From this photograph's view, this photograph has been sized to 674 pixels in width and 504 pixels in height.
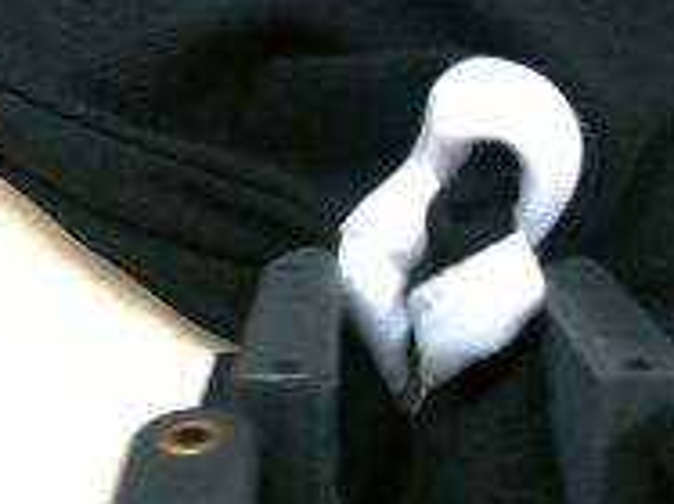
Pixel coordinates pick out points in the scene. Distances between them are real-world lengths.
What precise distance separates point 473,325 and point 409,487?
20 mm

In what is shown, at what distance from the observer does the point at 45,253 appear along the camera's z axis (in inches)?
5.56

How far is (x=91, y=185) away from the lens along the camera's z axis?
0.438 feet

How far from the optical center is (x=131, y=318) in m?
0.132

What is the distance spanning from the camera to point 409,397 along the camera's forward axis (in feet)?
0.316

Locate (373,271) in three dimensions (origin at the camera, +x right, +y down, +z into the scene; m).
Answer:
(0.005, 0.003, 0.104)

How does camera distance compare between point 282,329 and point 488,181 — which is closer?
point 282,329

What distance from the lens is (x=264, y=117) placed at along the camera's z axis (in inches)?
5.75

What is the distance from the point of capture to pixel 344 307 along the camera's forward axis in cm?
10.1

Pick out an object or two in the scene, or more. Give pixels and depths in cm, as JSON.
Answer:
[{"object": "black cloth", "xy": [322, 1], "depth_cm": 15.9}]

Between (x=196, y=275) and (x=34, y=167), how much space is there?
3.8 cm

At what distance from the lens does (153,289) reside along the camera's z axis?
0.426 feet

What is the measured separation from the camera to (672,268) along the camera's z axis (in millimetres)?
129

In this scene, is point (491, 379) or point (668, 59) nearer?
point (491, 379)

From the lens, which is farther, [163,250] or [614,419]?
[163,250]

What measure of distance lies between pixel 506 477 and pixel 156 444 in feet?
0.133

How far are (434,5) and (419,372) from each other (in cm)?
9.3

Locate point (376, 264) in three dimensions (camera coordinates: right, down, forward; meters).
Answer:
(0.005, 0.002, 0.105)
